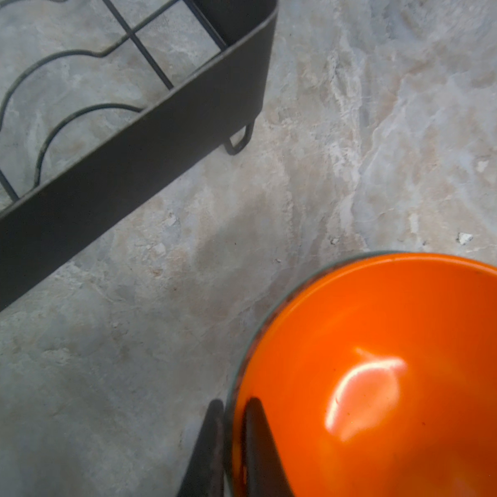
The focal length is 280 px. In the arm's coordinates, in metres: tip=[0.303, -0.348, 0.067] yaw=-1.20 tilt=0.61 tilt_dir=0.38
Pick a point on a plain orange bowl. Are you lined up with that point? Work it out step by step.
Plain orange bowl: at (445, 378)
Going straight down, the gripper lands at: (231, 372)
Error right in the image ≈ 0.082 m
Error up in the image ≈ 0.008 m (as if seen from straight overhead; perspective puts the point's pixel below the landing spot)
Image right, in the arm's axes = (cos(yaw), sin(yaw)) = (cos(-1.20), sin(-1.20)) = (0.362, -0.932)
Image up, in the arm's axes = (-sin(yaw), cos(yaw)) = (0.932, 0.362)
Move = error right × image right + error up × image up = 0.082 × (0.362, -0.932) + 0.008 × (0.932, 0.362) = (0.037, -0.074) m
New position = tip + move = (0.303, -0.348) + (0.037, -0.074) = (0.340, -0.422) m
Distance to move = √(0.037² + (-0.074)²) = 0.083 m
Lined up (within 0.02 m)? 0.083 ≥ 0.02, so no
